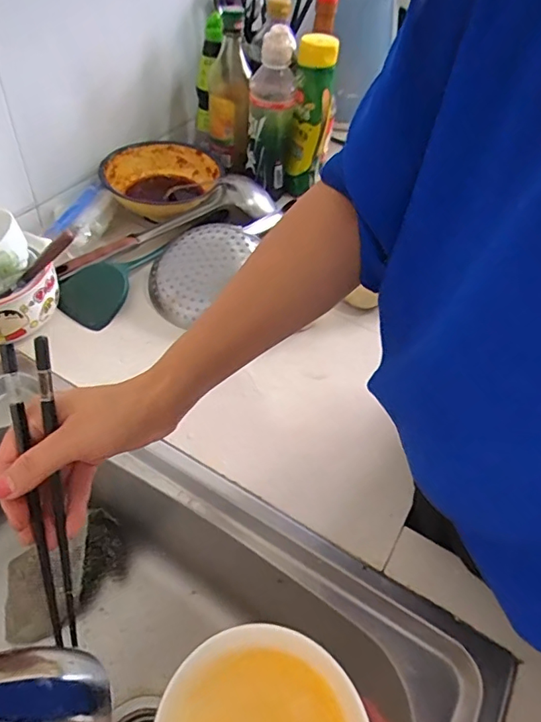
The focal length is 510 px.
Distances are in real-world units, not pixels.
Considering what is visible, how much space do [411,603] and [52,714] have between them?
330mm

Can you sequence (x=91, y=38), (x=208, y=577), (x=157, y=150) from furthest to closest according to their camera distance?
(x=157, y=150), (x=91, y=38), (x=208, y=577)

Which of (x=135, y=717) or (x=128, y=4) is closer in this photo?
(x=135, y=717)

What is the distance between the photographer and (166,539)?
1.933ft

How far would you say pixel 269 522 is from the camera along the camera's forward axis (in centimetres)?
46.7

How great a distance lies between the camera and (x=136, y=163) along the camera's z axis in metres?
0.78

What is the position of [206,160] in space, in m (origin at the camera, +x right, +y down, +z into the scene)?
(-0.099, -0.308, 0.781)

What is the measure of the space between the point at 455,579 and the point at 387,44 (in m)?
0.94

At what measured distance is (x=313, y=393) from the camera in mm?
580

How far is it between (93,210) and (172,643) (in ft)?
1.86

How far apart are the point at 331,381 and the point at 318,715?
332mm

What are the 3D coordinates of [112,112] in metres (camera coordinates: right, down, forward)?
(-0.261, -0.410, 0.836)

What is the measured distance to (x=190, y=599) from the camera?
0.59 meters

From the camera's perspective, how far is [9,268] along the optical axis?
520 millimetres

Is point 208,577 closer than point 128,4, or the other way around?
point 208,577

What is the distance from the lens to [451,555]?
0.46m

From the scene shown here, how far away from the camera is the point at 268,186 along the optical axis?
0.81 meters

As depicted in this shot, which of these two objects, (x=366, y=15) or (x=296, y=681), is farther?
(x=366, y=15)

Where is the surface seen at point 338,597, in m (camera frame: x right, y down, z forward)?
(0.059, 0.207, 0.441)

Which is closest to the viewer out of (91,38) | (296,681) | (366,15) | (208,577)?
(296,681)

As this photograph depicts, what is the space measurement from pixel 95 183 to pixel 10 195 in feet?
1.56

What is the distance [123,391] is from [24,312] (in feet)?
0.96

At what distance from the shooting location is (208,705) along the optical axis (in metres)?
0.33
